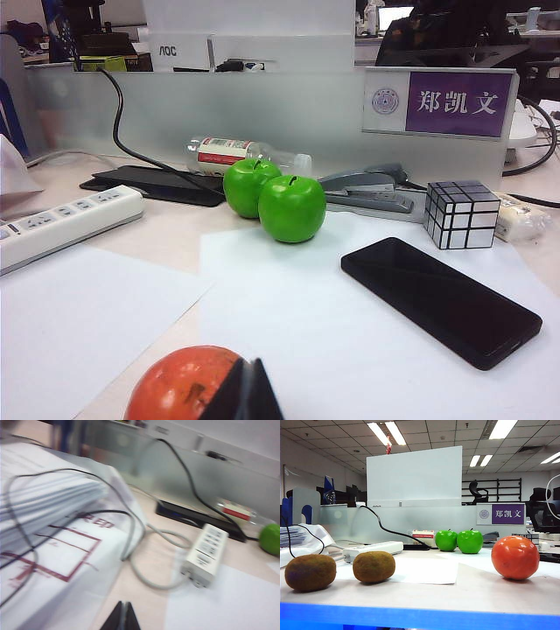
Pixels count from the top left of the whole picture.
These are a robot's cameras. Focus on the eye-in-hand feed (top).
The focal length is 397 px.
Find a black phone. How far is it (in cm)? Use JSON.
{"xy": [439, 300], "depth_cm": 34.8}
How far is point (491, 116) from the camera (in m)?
0.509
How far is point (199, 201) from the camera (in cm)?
58.0
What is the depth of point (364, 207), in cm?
53.6
